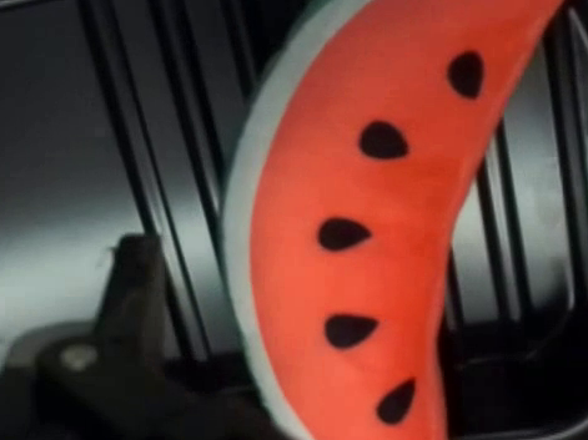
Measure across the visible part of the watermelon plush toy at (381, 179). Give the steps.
Actual size ≈ 4.7 cm
Edges: (240, 141), (463, 201)
Apparent size = √((463 − 240)² + (201 − 141)²) = 231 px
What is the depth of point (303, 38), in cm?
17.9
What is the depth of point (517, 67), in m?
0.176
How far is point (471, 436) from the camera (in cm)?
22.8
